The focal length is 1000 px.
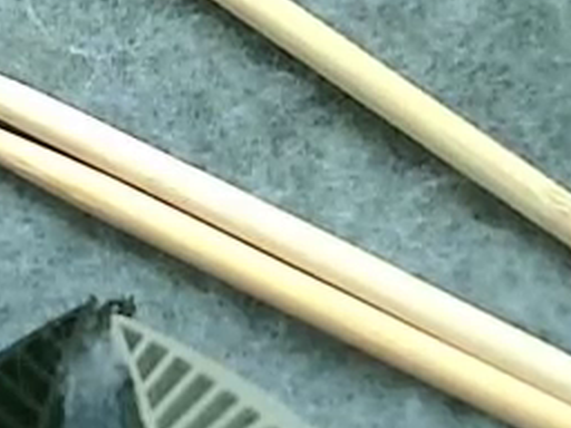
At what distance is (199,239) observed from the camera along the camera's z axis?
0.131 metres

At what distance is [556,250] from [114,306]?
0.058 meters

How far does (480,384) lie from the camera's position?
0.429 ft

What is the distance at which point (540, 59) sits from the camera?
0.137 meters

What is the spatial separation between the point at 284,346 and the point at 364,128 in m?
0.031

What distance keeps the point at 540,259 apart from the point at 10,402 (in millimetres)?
70

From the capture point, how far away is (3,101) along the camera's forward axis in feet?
0.429

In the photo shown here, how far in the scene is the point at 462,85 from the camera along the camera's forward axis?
0.137 meters

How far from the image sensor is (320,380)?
5.28 inches

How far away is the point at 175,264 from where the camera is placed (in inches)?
5.28

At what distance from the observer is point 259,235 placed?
131 mm

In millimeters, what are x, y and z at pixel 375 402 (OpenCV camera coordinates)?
(11, 24, 134)

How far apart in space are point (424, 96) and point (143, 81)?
0.037 metres

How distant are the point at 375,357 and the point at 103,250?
0.125 feet

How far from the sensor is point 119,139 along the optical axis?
5.18 inches

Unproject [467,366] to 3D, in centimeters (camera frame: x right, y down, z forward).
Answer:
(2.2, 1.9, 13.1)

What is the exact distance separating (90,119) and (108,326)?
0.028m

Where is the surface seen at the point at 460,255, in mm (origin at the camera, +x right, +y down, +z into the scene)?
(23, 5, 136)
